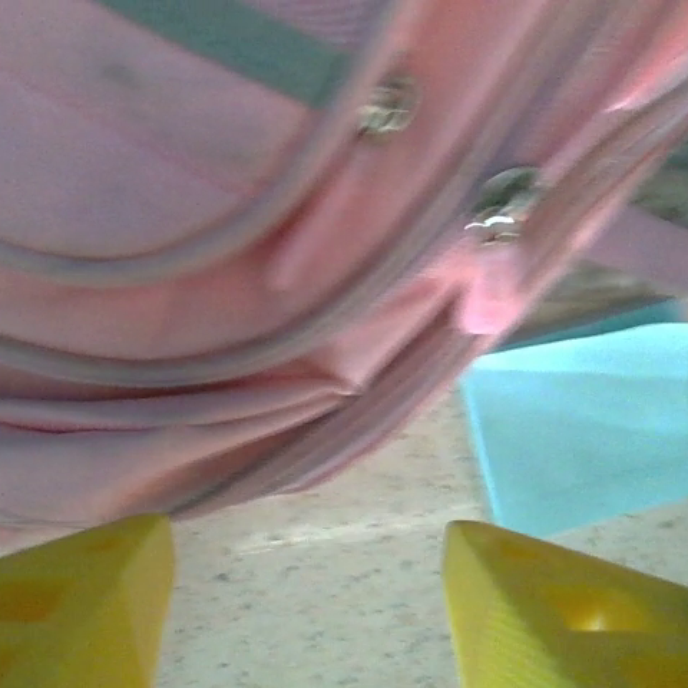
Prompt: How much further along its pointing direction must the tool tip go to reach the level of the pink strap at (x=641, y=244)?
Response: 12.4cm.

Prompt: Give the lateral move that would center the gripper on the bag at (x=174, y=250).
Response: Left: 2.7cm.

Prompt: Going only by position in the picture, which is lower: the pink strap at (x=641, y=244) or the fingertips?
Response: The fingertips.

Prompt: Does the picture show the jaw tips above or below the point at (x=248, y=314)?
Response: Below.

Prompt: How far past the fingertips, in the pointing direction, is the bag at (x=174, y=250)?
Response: 4.0cm.

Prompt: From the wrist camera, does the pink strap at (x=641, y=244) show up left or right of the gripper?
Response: Right.

